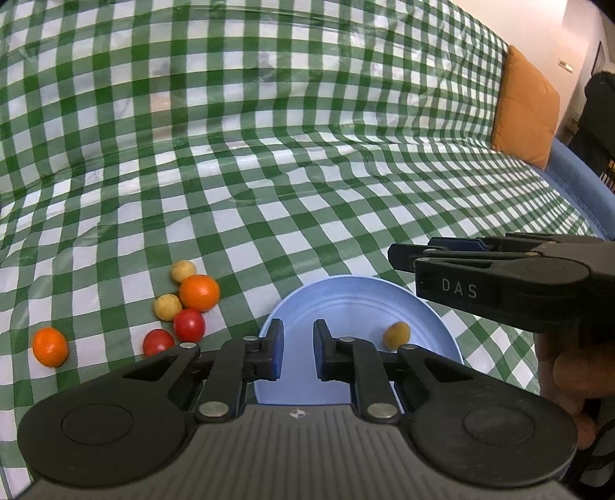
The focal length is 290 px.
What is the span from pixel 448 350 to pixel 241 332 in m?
0.206

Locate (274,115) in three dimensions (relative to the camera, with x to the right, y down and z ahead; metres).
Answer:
(-0.048, -0.260, 0.484)

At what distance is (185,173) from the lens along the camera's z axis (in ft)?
1.258

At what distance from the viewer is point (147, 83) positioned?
335mm

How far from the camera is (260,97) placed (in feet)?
1.451

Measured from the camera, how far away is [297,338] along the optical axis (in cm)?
25.6

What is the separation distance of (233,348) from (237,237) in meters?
0.243

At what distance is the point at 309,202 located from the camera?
1.282ft

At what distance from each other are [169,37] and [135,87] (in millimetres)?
94

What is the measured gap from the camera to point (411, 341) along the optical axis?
267mm

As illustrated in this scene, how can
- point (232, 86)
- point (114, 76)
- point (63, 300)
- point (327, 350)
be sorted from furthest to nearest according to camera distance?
point (232, 86) > point (114, 76) > point (63, 300) > point (327, 350)

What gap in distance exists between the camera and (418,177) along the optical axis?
0.515m

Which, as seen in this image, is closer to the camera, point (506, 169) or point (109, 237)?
point (109, 237)

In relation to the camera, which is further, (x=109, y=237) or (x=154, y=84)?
(x=154, y=84)

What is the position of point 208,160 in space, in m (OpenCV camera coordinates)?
(-0.140, -0.147, 0.408)

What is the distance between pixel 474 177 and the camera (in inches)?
23.36

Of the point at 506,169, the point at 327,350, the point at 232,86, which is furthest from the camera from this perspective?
the point at 506,169

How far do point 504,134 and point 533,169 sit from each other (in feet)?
0.795

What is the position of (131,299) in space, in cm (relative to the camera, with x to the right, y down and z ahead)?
(-17.1, 4.4, 25.3)

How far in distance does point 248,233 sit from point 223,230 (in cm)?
3.0

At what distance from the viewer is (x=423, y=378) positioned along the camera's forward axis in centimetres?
7.1

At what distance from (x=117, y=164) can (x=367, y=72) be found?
50.6 centimetres
